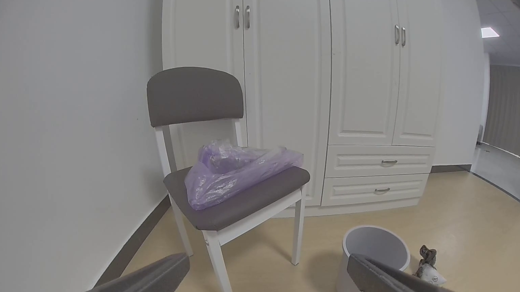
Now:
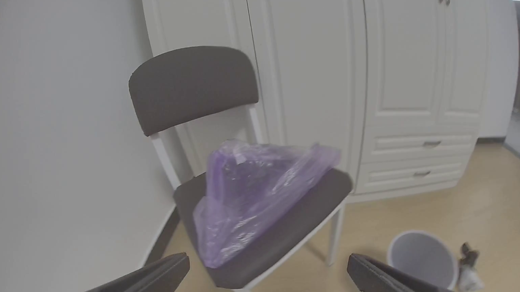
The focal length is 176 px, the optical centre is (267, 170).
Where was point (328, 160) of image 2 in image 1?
[291, 157]
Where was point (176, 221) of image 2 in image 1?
[155, 221]
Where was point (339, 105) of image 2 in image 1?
[307, 126]
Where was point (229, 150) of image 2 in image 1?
[216, 147]
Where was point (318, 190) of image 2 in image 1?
[281, 177]
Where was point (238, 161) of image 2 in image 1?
[222, 156]
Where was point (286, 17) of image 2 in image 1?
[271, 55]
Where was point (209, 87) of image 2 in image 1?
[206, 99]
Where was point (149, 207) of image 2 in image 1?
[133, 201]
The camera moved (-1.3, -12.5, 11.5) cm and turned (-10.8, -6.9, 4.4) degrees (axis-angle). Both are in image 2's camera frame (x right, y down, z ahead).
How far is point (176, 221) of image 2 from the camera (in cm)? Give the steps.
In image 1: (155, 221)
Lens distortion: too large to triangulate
Estimated depth ≈ 94.2 cm
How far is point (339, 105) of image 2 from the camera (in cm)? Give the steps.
In image 1: (307, 126)
Lens distortion: too large to triangulate
Estimated depth ≈ 61.9 cm
